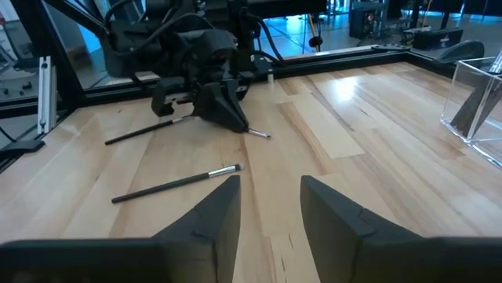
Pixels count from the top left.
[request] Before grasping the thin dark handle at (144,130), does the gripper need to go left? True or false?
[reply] True.
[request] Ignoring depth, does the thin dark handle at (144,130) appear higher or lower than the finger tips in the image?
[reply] In the image, the thin dark handle at (144,130) appears higher than the finger tips.
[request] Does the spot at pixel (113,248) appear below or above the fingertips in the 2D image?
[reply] The spot at pixel (113,248) appears below the fingertips in the 2D image.
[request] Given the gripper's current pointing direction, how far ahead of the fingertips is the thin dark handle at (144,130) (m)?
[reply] Something like 0.283 meters.
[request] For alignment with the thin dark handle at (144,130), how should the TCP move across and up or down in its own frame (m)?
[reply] It's 0.174 meters left and 0.067 meters down.
